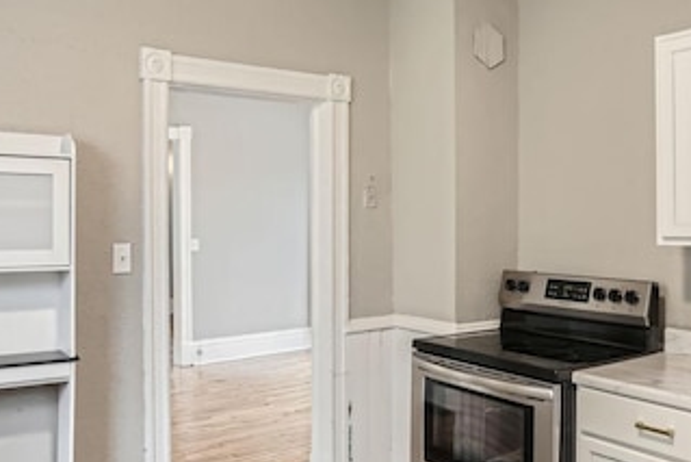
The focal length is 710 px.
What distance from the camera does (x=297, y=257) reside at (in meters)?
7.55

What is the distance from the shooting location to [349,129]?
3.57 metres

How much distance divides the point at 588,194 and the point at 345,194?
3.73 ft

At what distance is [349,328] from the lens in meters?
3.57

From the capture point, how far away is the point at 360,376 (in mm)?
3623

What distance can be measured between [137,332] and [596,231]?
6.81 ft

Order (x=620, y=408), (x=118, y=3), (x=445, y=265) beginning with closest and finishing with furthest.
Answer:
1. (x=620, y=408)
2. (x=118, y=3)
3. (x=445, y=265)

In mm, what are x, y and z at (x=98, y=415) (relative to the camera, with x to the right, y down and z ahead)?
(-1003, 745, 2842)

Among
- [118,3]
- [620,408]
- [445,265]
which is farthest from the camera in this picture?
[445,265]

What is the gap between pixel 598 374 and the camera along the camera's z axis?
2.56m

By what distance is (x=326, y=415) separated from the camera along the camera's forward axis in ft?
11.7

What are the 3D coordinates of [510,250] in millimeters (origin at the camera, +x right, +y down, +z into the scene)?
(822, 96, 3612)

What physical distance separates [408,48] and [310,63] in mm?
540

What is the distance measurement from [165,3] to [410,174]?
145cm

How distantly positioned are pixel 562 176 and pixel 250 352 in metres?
4.48

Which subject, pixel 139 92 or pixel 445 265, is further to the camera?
pixel 445 265

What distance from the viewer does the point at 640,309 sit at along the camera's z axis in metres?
3.00

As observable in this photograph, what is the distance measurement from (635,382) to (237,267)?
5078mm

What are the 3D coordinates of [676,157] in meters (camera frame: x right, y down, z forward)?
(1.19, -0.27, 2.61)

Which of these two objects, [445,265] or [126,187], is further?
[445,265]

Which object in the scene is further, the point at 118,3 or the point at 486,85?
the point at 486,85

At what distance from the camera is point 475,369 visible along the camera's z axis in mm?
2865

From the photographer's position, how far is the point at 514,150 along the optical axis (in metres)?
3.62
